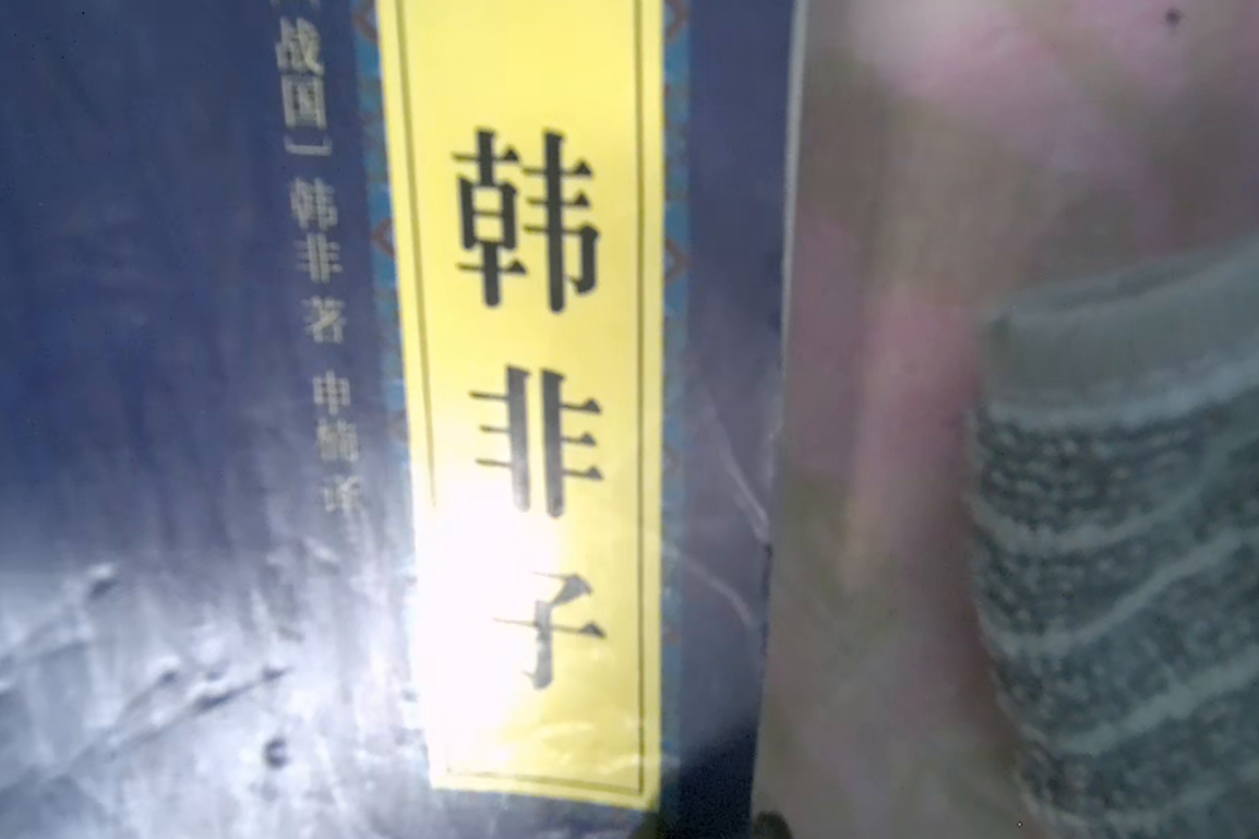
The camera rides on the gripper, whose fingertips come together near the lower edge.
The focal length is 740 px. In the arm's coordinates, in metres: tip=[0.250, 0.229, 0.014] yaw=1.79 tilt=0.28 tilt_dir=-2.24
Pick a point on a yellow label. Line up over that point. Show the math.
Yellow label: pixel (517, 16)
Where the gripper would land: (717, 837)
Gap right in the image ≈ -0.020 m
Gap up in the image ≈ 0.089 m
Image right, in the arm's axes = (cos(yaw), sin(yaw)) = (cos(1.79), sin(1.79)) = (-0.217, 0.976)
Image up, in the arm's axes = (-sin(yaw), cos(yaw)) = (-0.976, -0.217)
Move = gap right × image right + gap up × image up = -0.020 × (-0.217, 0.976) + 0.089 × (-0.976, -0.217) = (-0.083, -0.039) m
New position = tip + move = (0.250, 0.229) + (-0.083, -0.039) = (0.167, 0.190) m
Distance to move = √((-0.083)² + (-0.039)²) = 0.092 m
Lined up already (within 0.02 m)? 0.092 ≥ 0.02, so no
